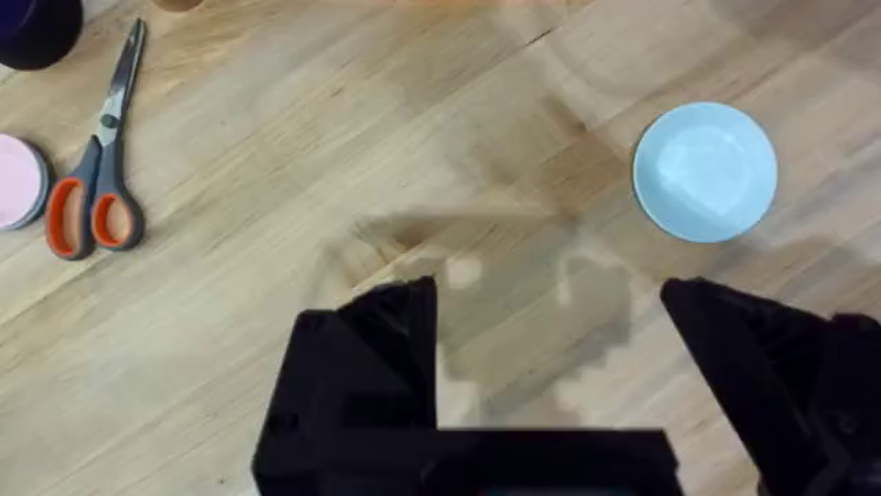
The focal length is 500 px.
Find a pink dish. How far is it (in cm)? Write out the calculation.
Position in the image: (21, 179)
Edges: (25, 141), (25, 225)
Span in the image = 225 - 141 = 84 px
Actual span ≈ 7.0 cm
Depth = focal length × actual span / span in the image = 500 × 7.0 / 84 = 41.7 cm
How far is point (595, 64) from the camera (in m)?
0.421
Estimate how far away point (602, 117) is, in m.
0.419
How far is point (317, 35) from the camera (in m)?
0.429
